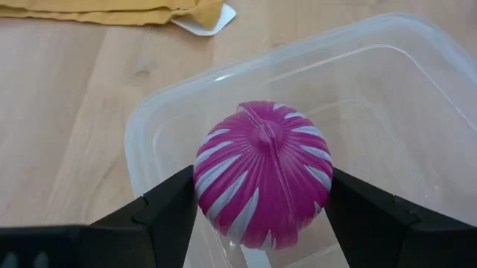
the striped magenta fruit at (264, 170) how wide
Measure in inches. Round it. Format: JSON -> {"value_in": 2}
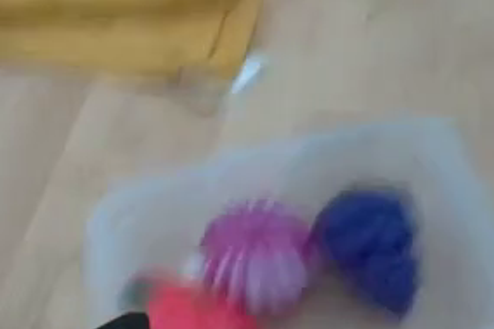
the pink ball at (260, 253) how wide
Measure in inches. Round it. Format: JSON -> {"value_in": 2}
